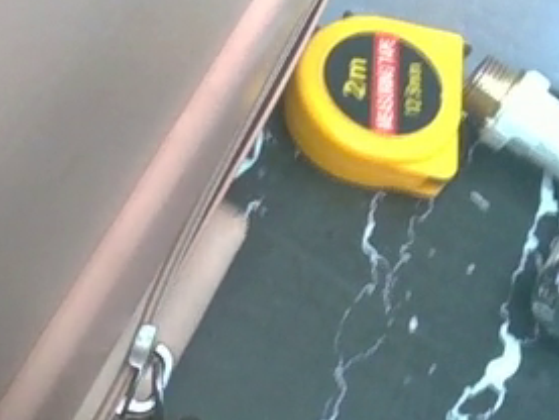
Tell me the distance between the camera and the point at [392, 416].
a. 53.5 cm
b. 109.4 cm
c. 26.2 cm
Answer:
c
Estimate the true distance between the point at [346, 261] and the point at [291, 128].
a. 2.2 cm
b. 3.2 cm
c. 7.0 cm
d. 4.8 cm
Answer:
d
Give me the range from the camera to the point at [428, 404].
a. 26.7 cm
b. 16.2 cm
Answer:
a
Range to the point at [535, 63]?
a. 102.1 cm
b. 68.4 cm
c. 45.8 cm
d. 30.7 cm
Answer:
d
